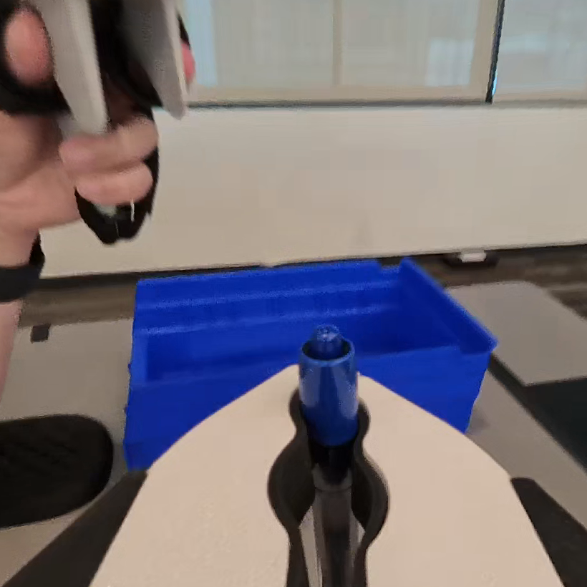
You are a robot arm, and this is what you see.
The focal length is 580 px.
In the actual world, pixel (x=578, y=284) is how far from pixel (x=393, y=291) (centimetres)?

268.3

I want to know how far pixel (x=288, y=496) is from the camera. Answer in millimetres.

92

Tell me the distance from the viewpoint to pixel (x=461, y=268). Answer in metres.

3.201

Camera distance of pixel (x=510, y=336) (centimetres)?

68.9

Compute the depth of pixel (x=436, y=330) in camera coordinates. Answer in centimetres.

55.4

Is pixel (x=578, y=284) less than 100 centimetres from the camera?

No.

